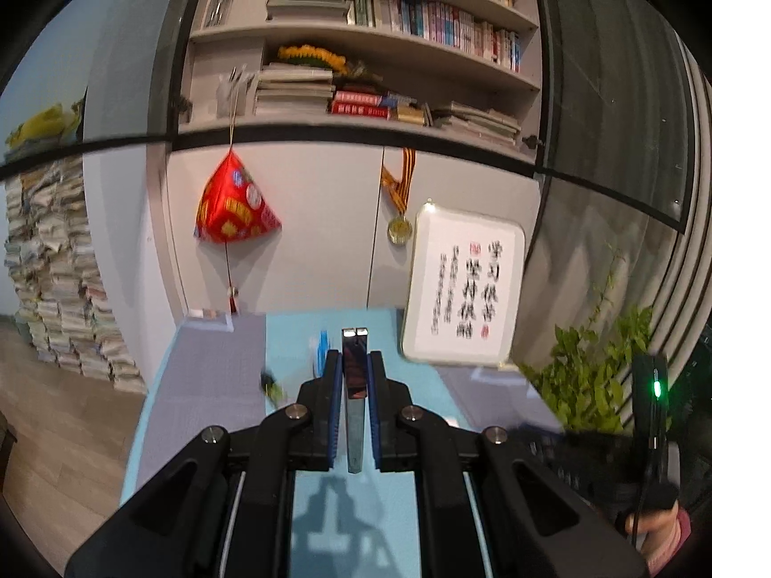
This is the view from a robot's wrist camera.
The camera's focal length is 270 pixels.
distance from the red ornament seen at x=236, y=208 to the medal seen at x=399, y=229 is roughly 39.0 cm
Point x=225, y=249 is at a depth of 61.6 cm.
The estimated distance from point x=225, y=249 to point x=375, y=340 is 43.3 cm.
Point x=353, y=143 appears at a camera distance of 56.8 cm.
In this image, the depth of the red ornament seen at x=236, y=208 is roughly 45.8 cm.
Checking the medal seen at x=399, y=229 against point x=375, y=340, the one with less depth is point x=375, y=340.
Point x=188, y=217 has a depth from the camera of 55.3 cm.
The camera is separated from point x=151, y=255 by 51.7 cm.
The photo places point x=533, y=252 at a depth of 83.1 cm.
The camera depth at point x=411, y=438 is 7.4 cm.
